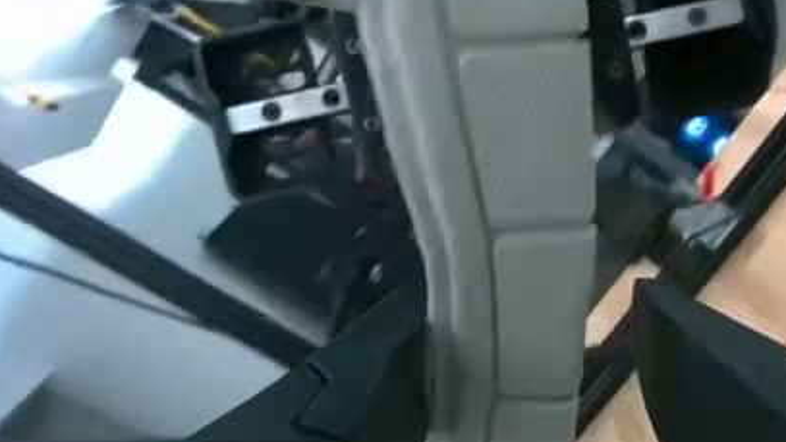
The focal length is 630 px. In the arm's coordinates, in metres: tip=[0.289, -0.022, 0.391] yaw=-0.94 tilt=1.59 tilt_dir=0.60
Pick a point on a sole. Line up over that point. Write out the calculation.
Sole: at (495, 317)
Going straight down, the gripper lands: below the image
Error right in the image ≈ -0.001 m
Error up in the image ≈ -0.014 m, after correcting for the viewing angle (in raw pixels, the point is above the landing spot)
Image right, in the arm's axes = (cos(yaw), sin(yaw)) = (cos(-0.94), sin(-0.94)) = (0.590, -0.808)
Image up, in the arm's axes = (-sin(yaw), cos(yaw)) = (0.808, 0.590)
Move = error right × image right + error up × image up = -0.001 × (0.590, -0.808) + (-0.014) × (0.808, 0.590) = (-0.012, -0.007) m
Goal = tip + move = (0.289, -0.022) + (-0.012, -0.007) = (0.277, -0.029) m
Length of the move = √((-0.012)² + (-0.007)²) = 0.014 m
Lined up to begin with (within 0.02 m)? 0.014 < 0.02, so yes
